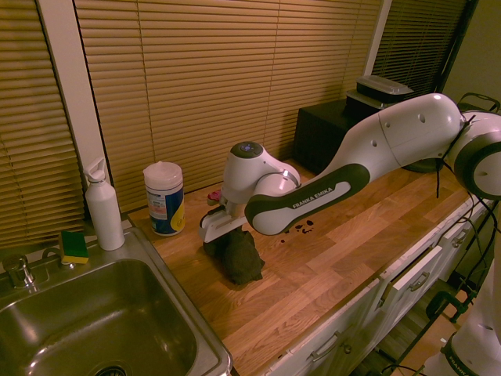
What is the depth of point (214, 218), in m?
0.749
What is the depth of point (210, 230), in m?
0.757
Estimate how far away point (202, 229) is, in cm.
76.8
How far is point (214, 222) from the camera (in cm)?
74.7
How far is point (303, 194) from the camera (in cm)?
58.2
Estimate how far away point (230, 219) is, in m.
0.792
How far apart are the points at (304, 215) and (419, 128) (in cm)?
24.8
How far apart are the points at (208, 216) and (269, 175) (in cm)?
18.0
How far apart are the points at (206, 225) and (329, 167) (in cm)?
33.3
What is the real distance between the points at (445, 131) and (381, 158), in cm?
10.2
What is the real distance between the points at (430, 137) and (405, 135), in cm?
3.8
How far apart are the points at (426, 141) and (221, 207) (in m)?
0.450
